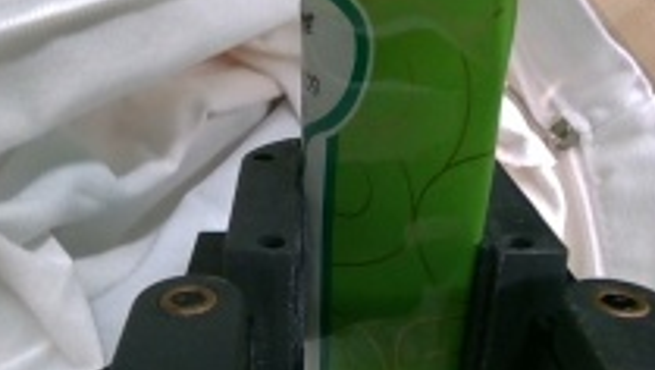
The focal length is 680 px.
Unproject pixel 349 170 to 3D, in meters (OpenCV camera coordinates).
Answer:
(0.003, -0.002, 0.083)

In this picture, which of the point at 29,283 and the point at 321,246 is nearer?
the point at 321,246

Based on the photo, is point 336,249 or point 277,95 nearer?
point 336,249

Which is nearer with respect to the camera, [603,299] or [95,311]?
[603,299]

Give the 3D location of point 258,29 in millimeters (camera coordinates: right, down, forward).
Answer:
(-20, -45, 198)

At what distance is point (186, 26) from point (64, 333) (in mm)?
85

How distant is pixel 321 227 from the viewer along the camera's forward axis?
8.6cm

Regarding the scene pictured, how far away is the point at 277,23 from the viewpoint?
203 millimetres

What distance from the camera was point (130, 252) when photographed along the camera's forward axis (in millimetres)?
192

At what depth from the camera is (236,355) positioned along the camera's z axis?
0.067 metres

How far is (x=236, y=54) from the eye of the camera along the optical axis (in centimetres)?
22.4

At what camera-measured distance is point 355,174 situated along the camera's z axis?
83mm

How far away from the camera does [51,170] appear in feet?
0.584

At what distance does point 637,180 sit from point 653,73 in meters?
0.297

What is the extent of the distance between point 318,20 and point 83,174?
123 mm

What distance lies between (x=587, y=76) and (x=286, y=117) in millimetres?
99

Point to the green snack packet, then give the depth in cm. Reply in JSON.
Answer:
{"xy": [402, 214], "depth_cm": 8.4}

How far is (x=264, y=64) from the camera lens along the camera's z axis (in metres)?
0.231
